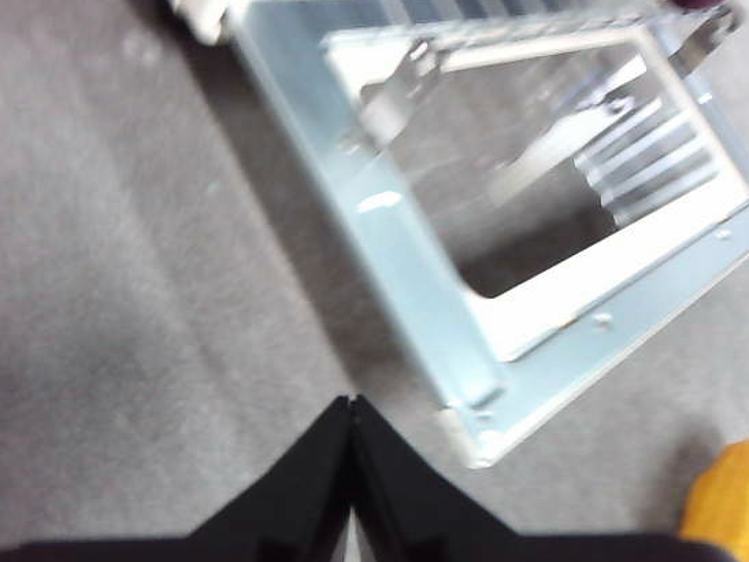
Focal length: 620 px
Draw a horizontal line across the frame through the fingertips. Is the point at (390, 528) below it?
yes
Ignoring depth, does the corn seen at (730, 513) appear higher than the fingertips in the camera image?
no
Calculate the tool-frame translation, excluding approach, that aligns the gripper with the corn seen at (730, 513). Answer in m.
right by 0.157, then down by 0.107
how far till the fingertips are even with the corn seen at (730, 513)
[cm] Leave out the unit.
10.6
